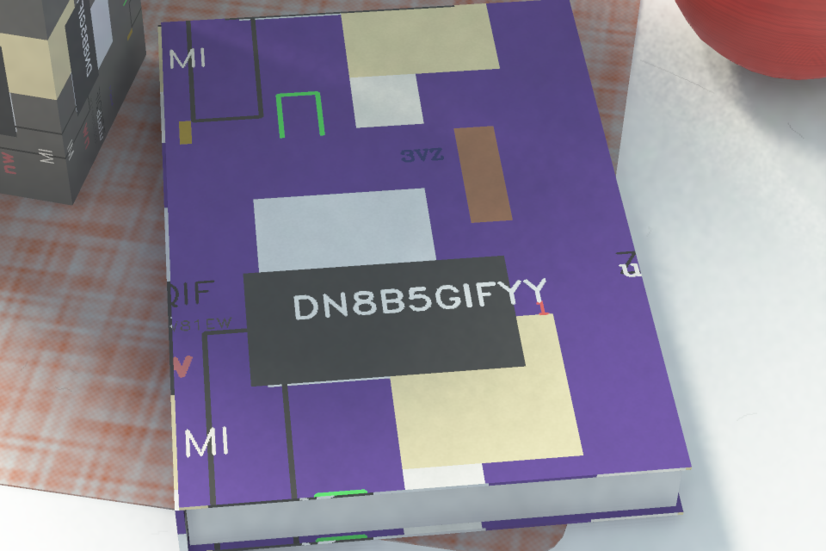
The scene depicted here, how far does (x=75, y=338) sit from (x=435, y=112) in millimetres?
119

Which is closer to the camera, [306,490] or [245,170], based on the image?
[306,490]

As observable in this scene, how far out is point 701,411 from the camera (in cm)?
50.9

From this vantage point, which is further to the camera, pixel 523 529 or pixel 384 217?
pixel 384 217

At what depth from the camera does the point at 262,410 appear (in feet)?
1.580

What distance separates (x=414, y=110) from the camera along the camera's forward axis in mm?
558

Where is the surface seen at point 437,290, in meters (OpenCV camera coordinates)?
(0.006, 0.004, 0.510)

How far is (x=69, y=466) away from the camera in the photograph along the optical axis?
1.616ft

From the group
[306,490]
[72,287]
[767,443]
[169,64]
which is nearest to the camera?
[306,490]

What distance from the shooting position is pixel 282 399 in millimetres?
484

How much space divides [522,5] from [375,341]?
0.460 feet

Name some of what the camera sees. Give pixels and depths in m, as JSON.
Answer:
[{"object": "book", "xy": [402, 282], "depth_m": 0.512}]

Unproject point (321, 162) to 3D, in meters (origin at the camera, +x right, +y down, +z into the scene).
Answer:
(-0.025, -0.031, 0.543)

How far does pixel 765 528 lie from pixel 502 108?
0.145 metres

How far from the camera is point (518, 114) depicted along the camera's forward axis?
21.95 inches

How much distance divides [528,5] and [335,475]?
184 millimetres

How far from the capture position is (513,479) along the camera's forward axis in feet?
1.536

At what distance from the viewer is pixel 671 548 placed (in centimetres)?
47.9
